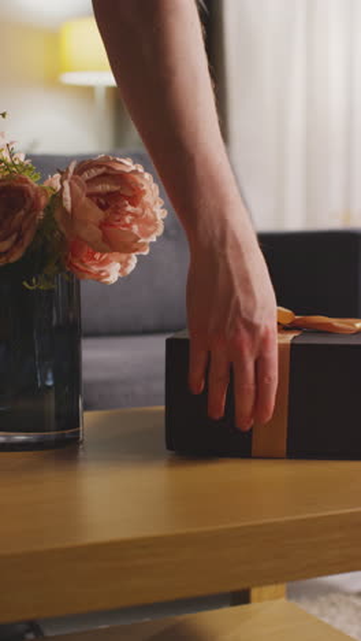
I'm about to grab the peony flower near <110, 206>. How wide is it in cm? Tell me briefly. The breadth of the peony flower near <110, 206> is about 10.0 cm.
